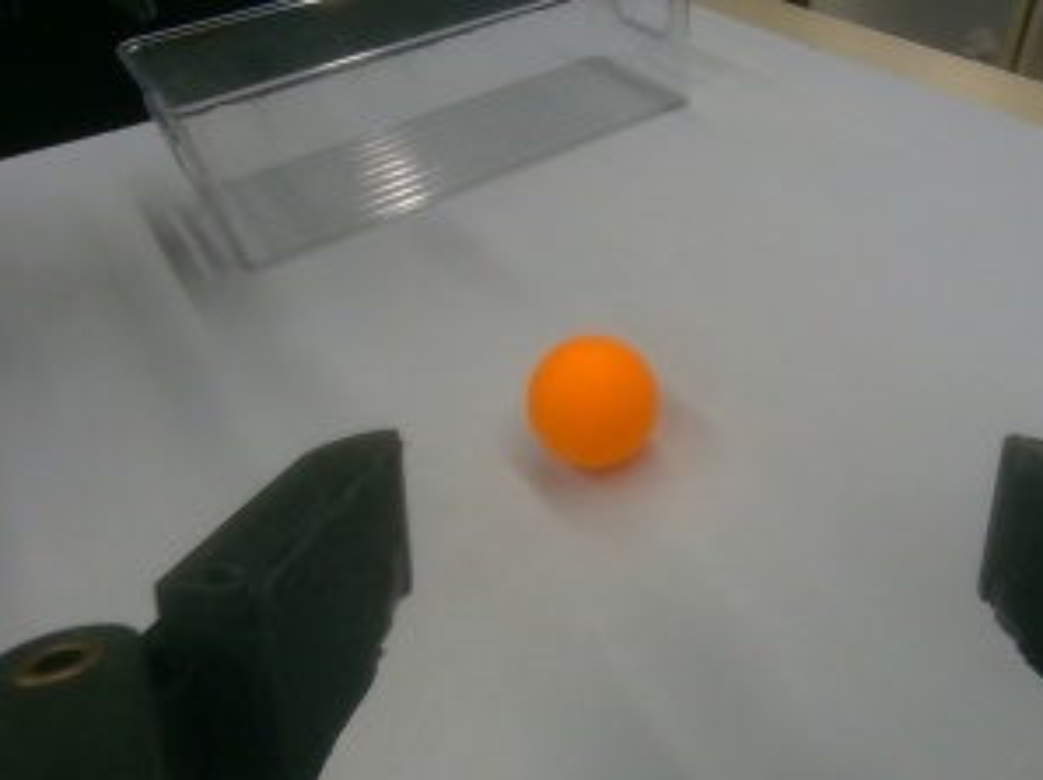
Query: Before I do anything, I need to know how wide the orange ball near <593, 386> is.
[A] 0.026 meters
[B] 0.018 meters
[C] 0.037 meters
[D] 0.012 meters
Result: C
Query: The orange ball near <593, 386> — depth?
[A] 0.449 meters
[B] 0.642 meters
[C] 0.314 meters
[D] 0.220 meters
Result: D
